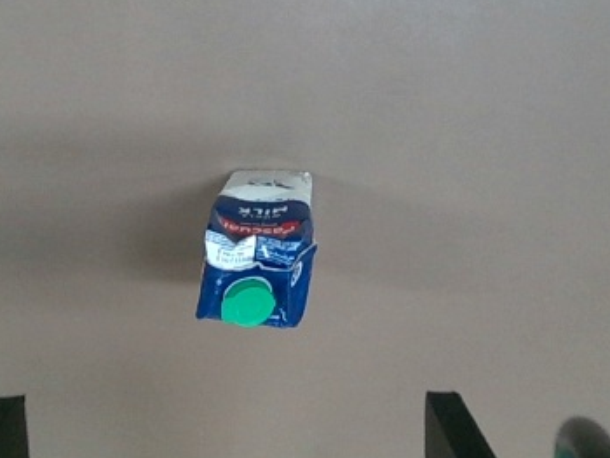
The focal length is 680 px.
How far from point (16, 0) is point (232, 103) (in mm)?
210

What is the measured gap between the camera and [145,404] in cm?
67.3

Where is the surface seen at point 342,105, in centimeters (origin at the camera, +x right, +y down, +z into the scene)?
(3.3, -11.1, 60.0)

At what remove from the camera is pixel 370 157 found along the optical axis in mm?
615

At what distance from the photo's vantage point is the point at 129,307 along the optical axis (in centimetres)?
64.5

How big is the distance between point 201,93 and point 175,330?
228mm

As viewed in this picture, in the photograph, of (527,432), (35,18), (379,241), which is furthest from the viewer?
(527,432)

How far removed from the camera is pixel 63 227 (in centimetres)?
62.0

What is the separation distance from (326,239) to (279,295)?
24.3 cm

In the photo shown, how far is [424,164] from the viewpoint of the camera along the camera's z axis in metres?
0.619

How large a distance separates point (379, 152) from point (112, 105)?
24.4cm

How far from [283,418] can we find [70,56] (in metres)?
0.400

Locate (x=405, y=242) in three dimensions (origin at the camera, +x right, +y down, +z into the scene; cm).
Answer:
(9.3, 1.2, 63.9)

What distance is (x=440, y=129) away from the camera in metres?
0.611

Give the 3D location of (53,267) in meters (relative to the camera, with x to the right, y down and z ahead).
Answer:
(-0.237, 0.036, 0.630)

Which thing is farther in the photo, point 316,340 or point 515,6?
point 316,340

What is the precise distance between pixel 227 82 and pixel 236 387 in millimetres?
295

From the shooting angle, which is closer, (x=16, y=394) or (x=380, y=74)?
(x=380, y=74)

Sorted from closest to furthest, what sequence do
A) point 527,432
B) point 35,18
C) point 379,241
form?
1. point 35,18
2. point 379,241
3. point 527,432

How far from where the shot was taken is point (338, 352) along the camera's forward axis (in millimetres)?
667

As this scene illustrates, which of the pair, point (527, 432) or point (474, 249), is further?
point (527, 432)

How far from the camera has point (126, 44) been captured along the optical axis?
576mm

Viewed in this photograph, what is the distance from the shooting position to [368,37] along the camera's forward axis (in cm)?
58.4
